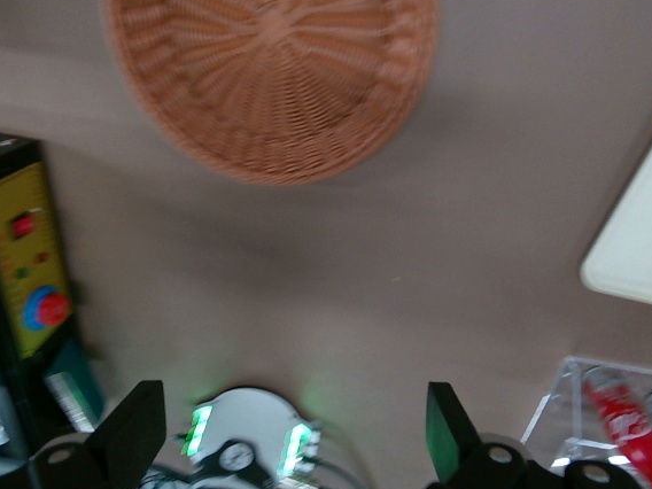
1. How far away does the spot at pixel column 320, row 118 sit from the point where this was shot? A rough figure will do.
0.46 m.
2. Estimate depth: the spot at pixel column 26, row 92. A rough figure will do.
0.50 m.
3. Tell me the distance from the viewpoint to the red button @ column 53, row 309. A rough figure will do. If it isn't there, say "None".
0.57 m.
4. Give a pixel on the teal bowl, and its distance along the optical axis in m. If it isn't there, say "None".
None
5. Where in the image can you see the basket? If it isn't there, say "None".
column 273, row 63
